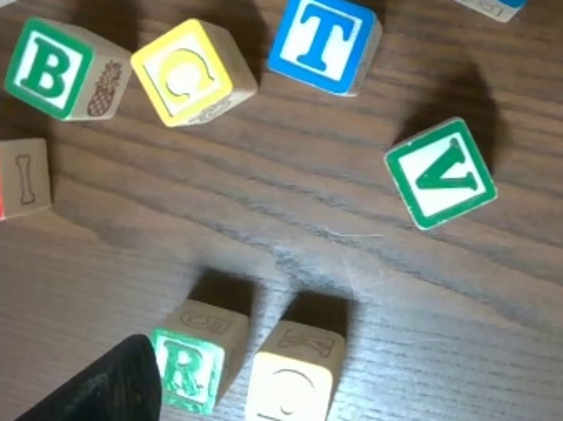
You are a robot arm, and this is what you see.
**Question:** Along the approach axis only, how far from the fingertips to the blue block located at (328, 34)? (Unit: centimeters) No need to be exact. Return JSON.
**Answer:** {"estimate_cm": 11}

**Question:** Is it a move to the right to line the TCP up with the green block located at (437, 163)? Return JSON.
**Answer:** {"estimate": true}

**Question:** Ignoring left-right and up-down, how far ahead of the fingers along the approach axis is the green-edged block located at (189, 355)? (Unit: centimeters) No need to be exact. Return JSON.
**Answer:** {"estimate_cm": 9}

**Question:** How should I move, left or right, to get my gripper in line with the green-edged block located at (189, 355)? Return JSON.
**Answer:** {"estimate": "left"}

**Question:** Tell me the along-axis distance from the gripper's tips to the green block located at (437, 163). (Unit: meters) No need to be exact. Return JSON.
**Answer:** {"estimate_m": 0.09}

